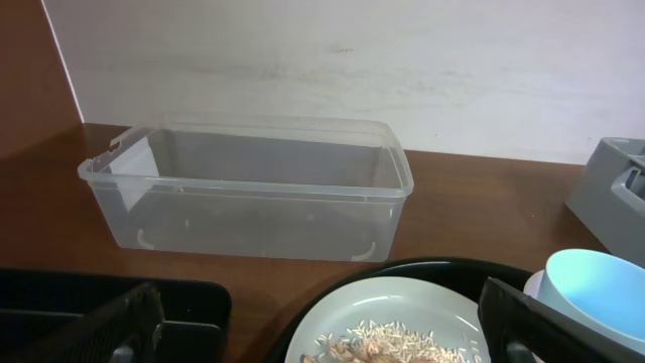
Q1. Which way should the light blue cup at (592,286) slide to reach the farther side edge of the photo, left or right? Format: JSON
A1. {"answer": "left"}

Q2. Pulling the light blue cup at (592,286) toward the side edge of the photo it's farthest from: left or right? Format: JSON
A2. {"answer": "left"}

